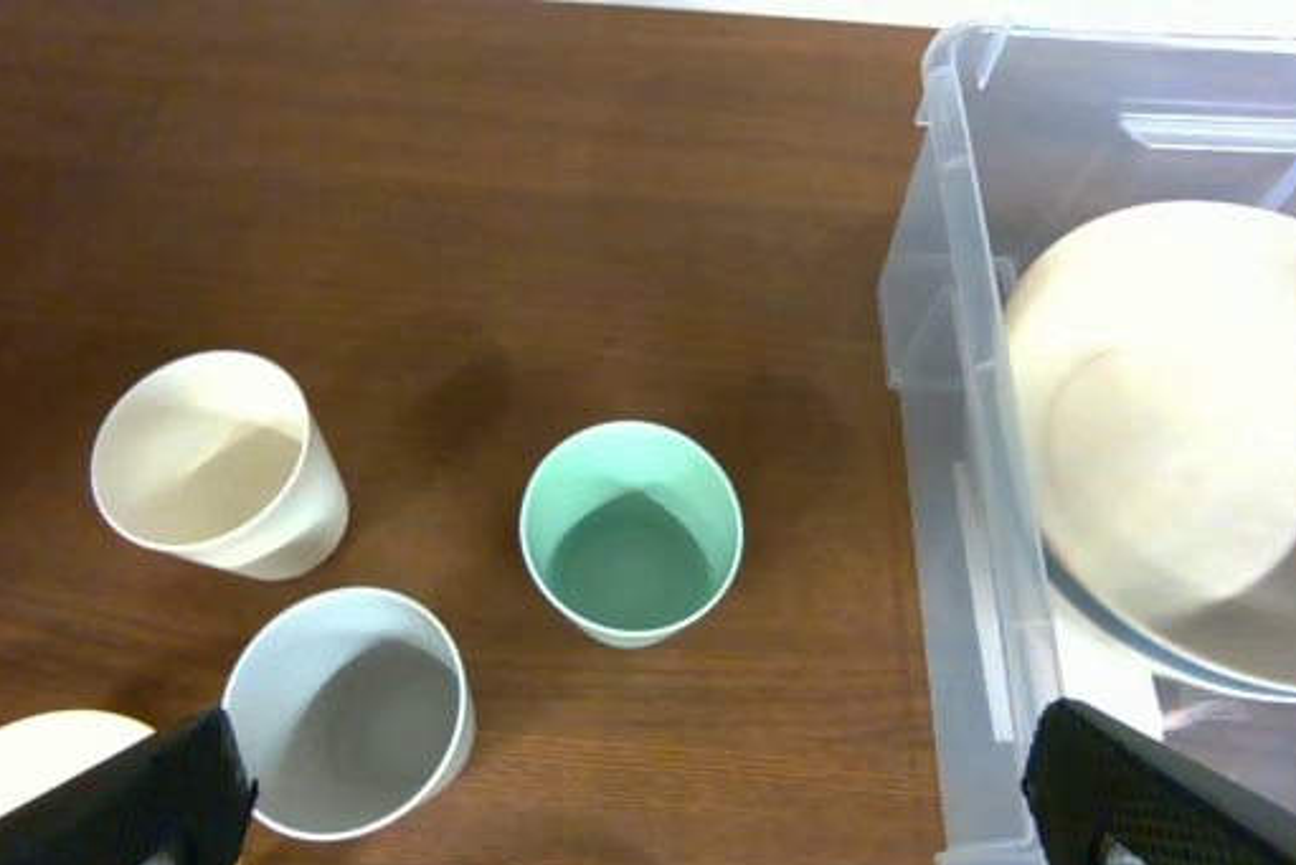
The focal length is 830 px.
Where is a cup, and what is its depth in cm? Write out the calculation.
Location: (219, 490)
Edge pixels: (198, 562), (257, 355)
Size in pixels = √((257 − 198)² + (562 − 355)²) = 215 px
Real size ≈ 7.8 cm
Distance from the camera = focal length × real size / size in pixels = 830 × 7.8 / 215 = 30.1 cm
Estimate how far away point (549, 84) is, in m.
0.48
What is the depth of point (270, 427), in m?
0.34
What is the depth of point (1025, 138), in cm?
34.7
